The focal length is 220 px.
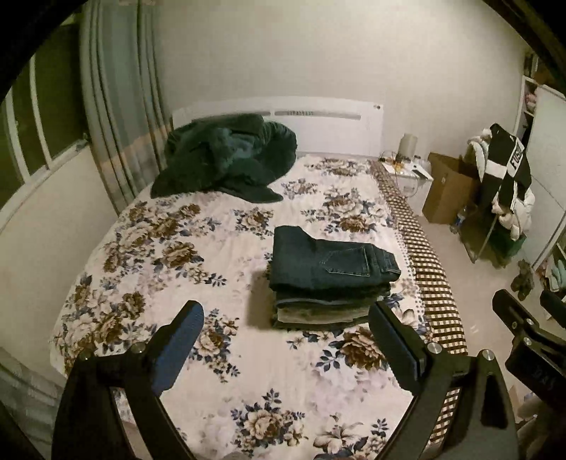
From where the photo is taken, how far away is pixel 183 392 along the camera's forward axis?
17.03 inches

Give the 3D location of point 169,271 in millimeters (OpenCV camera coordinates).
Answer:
(-435, 117, 726)

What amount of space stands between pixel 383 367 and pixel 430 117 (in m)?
1.877

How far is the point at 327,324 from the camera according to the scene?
1.936 feet

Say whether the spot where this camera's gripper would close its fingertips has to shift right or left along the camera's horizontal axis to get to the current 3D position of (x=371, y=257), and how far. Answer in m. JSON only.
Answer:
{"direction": "right", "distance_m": 0.215}

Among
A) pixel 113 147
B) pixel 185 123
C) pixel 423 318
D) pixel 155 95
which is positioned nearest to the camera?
pixel 423 318

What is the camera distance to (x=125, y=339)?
515mm

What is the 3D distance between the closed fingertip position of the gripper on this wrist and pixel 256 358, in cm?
48.7

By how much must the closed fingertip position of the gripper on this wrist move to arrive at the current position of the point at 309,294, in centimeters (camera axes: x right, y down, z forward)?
(5.6, 8.7, 34.8)

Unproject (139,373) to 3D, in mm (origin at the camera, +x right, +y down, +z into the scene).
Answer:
(-58, 53, 59)

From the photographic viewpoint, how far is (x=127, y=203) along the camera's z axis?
117.5cm

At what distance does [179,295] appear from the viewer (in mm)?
655

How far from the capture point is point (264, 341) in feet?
1.815

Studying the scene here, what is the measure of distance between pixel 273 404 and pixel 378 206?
0.970 metres

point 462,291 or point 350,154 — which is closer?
point 462,291

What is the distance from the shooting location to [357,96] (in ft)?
4.272

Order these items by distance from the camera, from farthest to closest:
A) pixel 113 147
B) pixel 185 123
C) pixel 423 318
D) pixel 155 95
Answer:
pixel 185 123
pixel 155 95
pixel 113 147
pixel 423 318

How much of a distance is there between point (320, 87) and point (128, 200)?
5.201 ft

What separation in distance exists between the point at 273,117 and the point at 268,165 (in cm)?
52.9

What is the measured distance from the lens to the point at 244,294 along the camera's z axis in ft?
2.184

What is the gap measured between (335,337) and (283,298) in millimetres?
215

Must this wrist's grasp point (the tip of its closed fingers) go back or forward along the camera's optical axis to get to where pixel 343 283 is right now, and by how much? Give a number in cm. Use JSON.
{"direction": "forward", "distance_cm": 32.6}

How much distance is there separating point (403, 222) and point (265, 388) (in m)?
0.899

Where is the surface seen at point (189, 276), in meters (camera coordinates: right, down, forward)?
(-0.340, 0.130, 0.711)

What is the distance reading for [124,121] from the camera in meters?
0.966

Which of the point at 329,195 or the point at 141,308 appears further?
the point at 329,195

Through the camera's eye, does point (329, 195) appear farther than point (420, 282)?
Yes
